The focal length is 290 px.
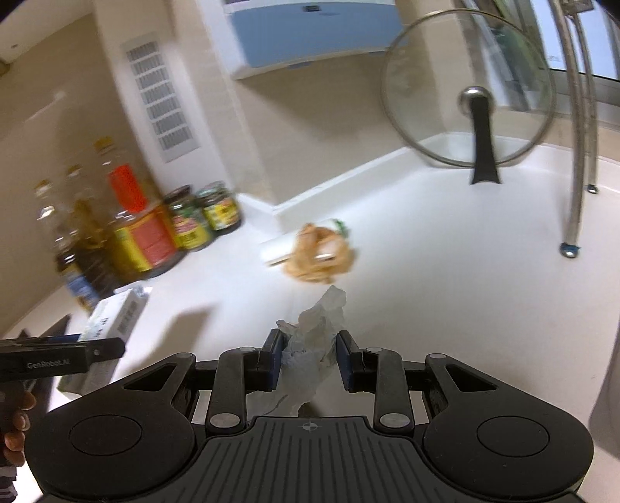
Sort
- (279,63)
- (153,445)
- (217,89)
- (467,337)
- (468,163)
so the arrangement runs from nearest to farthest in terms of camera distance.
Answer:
(153,445) < (467,337) < (279,63) < (217,89) < (468,163)

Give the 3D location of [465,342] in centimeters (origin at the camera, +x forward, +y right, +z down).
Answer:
(21.5, 13.5, 6.4)

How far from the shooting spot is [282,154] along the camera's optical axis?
0.41 metres

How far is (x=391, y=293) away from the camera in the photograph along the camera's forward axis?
0.29m

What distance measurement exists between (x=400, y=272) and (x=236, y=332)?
19.9 centimetres

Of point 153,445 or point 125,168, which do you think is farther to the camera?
point 125,168

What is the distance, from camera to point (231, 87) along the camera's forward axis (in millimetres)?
335

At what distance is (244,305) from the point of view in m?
0.35

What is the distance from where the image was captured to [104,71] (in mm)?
380

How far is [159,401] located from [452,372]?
8.4cm

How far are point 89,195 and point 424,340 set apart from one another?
24.72 inches

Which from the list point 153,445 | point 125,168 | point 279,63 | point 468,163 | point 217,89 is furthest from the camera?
point 468,163

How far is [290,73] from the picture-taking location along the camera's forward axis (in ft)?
1.20

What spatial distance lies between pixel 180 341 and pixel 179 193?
0.29 metres

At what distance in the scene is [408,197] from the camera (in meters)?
0.46

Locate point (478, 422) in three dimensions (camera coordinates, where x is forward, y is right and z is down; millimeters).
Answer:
(51, 39, 35)

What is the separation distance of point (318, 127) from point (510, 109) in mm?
418

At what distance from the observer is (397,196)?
48.2 cm

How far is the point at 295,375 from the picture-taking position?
12.6cm

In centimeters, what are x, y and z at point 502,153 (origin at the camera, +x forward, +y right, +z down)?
(46.3, 40.3, -23.5)

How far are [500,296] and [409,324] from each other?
9.9 cm

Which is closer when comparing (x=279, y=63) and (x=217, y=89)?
(x=279, y=63)

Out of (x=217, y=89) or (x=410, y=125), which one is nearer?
(x=217, y=89)
